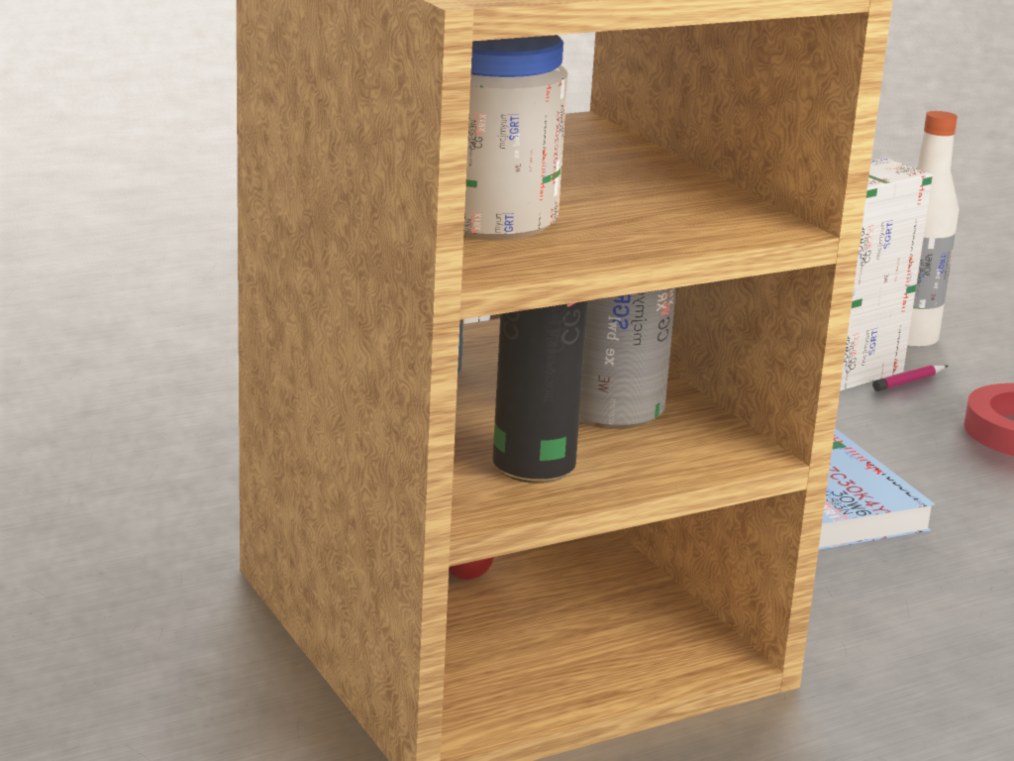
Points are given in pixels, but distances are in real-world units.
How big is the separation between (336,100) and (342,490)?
9.84 inches

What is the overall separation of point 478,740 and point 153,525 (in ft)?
1.280

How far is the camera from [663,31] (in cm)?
127.7

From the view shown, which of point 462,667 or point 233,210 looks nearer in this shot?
point 462,667

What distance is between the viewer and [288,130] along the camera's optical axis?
116.7 centimetres

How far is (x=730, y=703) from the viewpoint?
1.252 m

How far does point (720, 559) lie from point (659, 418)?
124 millimetres

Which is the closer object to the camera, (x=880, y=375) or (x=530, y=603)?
(x=530, y=603)

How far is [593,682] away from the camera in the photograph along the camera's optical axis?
1.241 m

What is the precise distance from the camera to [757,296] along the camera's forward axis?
4.024 ft

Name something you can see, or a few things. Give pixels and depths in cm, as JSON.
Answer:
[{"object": "can", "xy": [539, 391], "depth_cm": 113.0}]

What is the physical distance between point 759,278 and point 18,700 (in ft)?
1.835

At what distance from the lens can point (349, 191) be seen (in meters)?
1.097

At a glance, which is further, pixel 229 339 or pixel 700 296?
pixel 229 339

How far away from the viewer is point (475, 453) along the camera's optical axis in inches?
47.04

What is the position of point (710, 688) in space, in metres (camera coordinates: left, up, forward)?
(-0.136, -0.206, 1.242)

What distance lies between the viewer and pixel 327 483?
1199mm

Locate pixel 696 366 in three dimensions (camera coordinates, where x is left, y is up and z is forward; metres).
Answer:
(-0.133, 0.010, 1.303)
